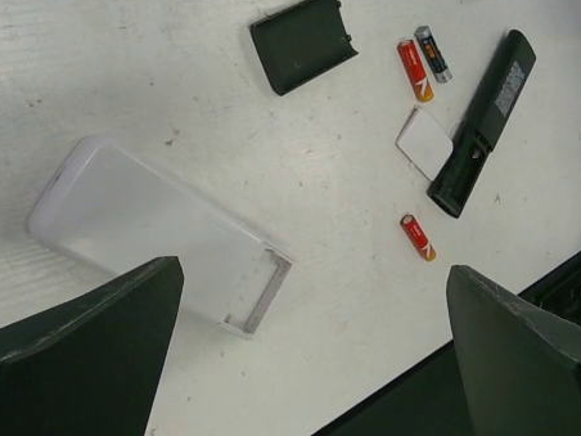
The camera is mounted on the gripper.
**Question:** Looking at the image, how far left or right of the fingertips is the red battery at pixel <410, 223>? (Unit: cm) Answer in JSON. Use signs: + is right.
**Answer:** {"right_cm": 6.1}

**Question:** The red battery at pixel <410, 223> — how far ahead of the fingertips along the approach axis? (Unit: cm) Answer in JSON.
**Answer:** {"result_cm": 14.2}

